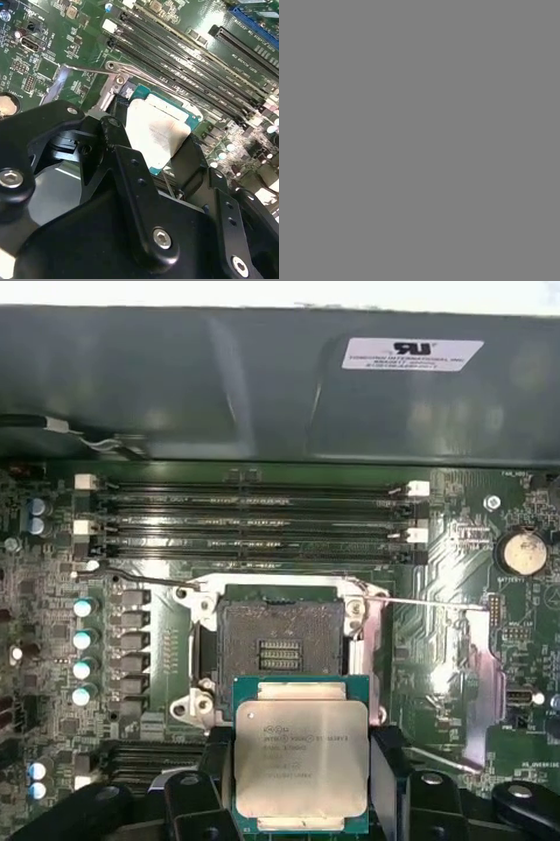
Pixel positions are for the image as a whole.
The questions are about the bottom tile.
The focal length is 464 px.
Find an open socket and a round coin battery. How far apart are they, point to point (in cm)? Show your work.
Open socket: at (278, 641), depth ≈ 21.8 cm
Round coin battery: at (521, 553), depth ≈ 21.3 cm
Offset in the image plane ≈ 12.0 cm
Depth offset = 21.8 - 21.3 = 0.5 cm
Distance = √(offset in the image plane² + depth offset²) = √(12.0² + 0.5²) = 12.0 cm
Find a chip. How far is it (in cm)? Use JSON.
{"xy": [302, 757], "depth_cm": 14.8}
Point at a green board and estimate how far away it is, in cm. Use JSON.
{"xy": [445, 666], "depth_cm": 22.0}
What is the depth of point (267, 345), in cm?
10.4
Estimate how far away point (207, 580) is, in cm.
21.9
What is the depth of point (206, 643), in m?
0.219
